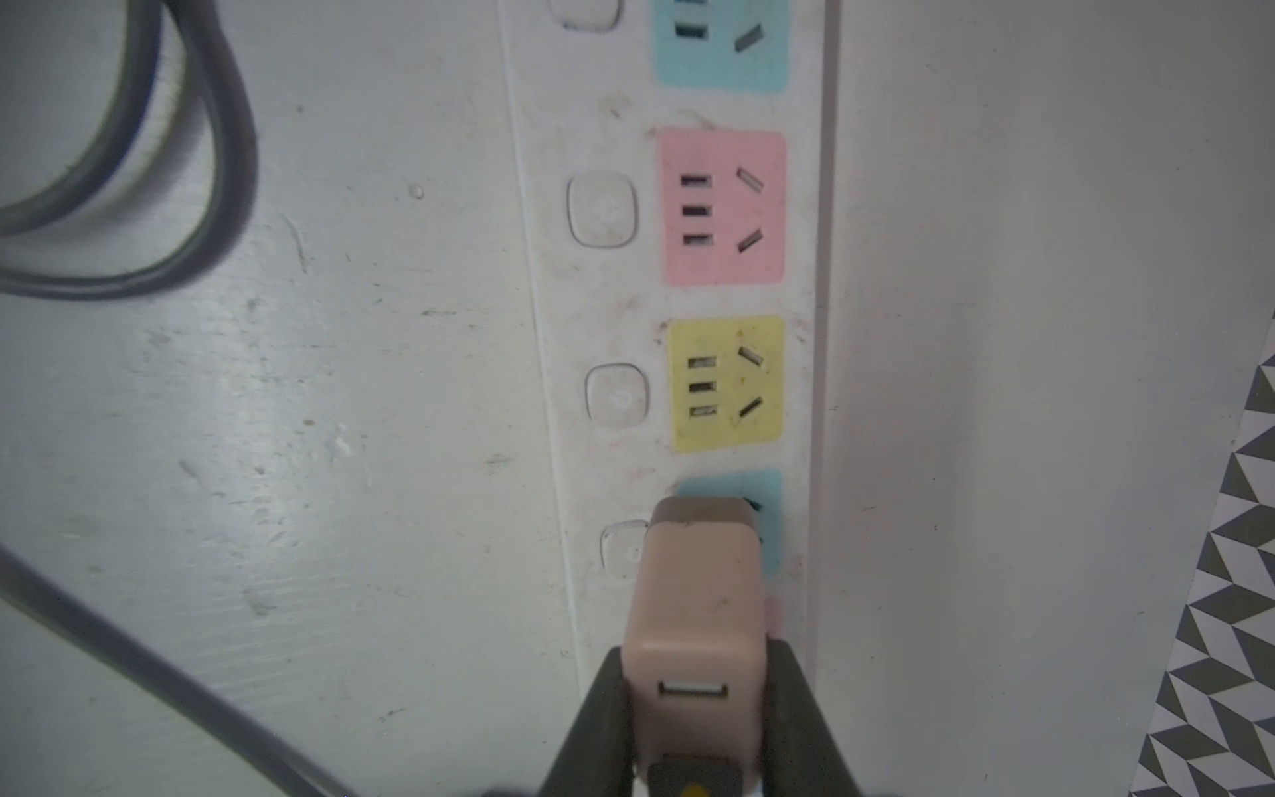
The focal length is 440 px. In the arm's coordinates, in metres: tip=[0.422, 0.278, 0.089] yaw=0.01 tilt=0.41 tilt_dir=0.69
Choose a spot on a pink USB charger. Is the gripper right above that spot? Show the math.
Pink USB charger: pixel (694, 587)
Where the gripper would land: (686, 671)
Offset right in the image ≈ -0.001 m
Offset up in the image ≈ 0.022 m
Image right, in the arm's axes = (cos(yaw), sin(yaw)) = (cos(0.01), sin(0.01)) = (1.000, 0.010)
Image up, in the arm's axes = (-sin(yaw), cos(yaw)) = (-0.010, 1.000)
Move = offset right · image right + offset up · image up = -0.001 · (1.000, 0.010) + 0.022 · (-0.010, 1.000) = (-0.001, 0.022) m
Goal = tip + move = (0.422, 0.278) + (-0.001, 0.022) = (0.421, 0.300) m
Distance to move = √((-0.001)² + 0.022²) = 0.022 m
Lined up (within 0.02 m)? 0.022 ≥ 0.02, so no
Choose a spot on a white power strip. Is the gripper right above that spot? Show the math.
White power strip: pixel (601, 346)
Where the gripper would land: (686, 671)
Offset right in the image ≈ -0.008 m
Offset up in the image ≈ 0.061 m
Image right, in the arm's axes = (cos(yaw), sin(yaw)) = (cos(0.01), sin(0.01)) = (1.000, 0.010)
Image up, in the arm's axes = (-sin(yaw), cos(yaw)) = (-0.010, 1.000)
Move = offset right · image right + offset up · image up = -0.008 · (1.000, 0.010) + 0.061 · (-0.010, 1.000) = (-0.009, 0.061) m
Goal = tip + move = (0.422, 0.278) + (-0.009, 0.061) = (0.413, 0.339) m
Distance to move = √((-0.009)² + 0.061²) = 0.062 m
Lined up (within 0.02 m)? 0.062 ≥ 0.02, so no
